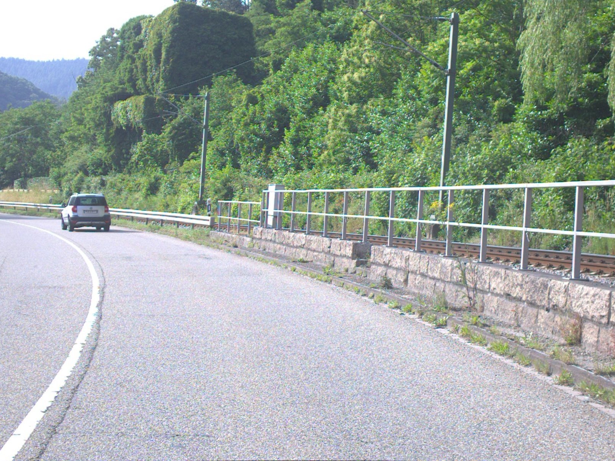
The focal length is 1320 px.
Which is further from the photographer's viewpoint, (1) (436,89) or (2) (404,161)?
(1) (436,89)

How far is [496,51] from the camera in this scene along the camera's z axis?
5111cm

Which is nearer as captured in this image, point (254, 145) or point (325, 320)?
point (325, 320)

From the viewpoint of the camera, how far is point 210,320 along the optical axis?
1666cm

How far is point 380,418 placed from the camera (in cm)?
942

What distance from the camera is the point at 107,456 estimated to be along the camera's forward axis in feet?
25.7

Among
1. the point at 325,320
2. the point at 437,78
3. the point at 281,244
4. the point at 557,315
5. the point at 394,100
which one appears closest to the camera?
the point at 557,315

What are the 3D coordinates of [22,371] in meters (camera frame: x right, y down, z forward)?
(-2.58, 1.27, 11.90)

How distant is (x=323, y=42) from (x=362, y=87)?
1395 centimetres

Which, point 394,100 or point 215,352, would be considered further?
point 394,100

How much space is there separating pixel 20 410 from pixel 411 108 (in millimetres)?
50279

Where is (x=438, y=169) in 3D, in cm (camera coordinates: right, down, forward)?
(460, -213, 4630)

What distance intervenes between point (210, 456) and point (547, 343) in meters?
5.67

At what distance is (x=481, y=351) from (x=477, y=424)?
4.34 meters

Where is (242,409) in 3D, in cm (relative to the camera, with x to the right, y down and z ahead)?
(-48, 132, 977)

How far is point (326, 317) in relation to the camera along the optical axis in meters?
17.1

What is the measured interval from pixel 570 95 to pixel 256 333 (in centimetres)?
2528

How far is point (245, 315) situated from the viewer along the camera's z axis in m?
17.5

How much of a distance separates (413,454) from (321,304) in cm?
1110

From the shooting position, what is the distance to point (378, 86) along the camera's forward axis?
64.0 metres

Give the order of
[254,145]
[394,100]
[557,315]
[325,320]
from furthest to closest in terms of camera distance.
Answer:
[254,145]
[394,100]
[325,320]
[557,315]

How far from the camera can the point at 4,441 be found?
8.48 m

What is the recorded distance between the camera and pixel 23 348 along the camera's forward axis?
44.8 ft
